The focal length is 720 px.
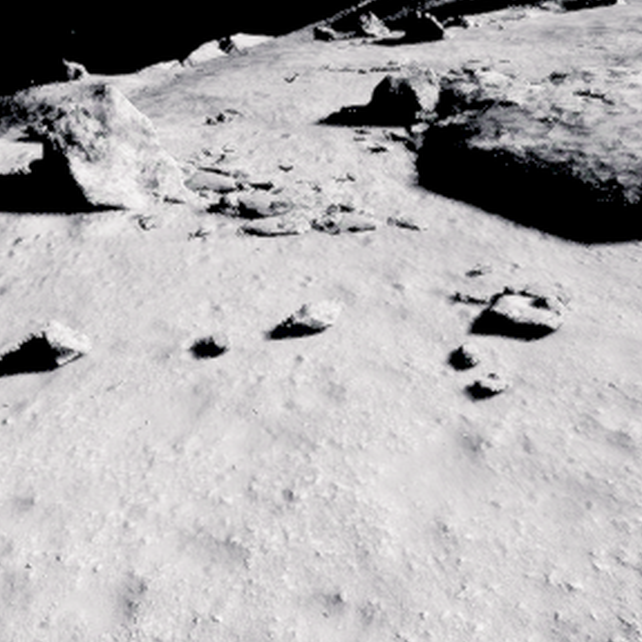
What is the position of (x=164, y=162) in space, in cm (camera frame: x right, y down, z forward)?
(-441, -469, 2117)

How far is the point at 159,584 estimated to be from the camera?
8186 mm

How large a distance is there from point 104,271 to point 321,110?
62.3ft

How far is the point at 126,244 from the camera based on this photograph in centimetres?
1769

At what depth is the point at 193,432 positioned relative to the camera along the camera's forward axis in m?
10.7

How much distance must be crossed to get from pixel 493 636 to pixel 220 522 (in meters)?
3.48

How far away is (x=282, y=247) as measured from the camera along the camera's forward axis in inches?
681

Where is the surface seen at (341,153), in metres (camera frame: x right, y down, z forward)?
(0.78, -6.09, 25.33)

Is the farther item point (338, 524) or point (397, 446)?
point (397, 446)

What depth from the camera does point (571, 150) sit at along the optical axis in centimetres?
1941

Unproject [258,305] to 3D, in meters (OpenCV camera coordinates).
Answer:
(-1.14, -0.38, 14.42)

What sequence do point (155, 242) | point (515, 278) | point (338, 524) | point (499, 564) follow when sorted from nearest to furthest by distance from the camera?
point (499, 564)
point (338, 524)
point (515, 278)
point (155, 242)

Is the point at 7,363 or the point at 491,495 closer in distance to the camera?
the point at 491,495

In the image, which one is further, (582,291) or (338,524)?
(582,291)

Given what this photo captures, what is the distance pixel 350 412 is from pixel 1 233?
11.8m

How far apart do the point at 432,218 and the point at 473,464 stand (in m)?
10.7

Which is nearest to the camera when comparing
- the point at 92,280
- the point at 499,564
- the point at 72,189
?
the point at 499,564

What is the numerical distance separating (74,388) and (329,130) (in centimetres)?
1916

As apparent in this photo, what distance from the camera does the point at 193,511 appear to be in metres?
9.18

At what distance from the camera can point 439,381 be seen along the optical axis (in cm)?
1125

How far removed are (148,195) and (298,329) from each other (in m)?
9.16

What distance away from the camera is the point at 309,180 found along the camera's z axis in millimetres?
22038

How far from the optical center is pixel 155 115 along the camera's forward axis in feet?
116
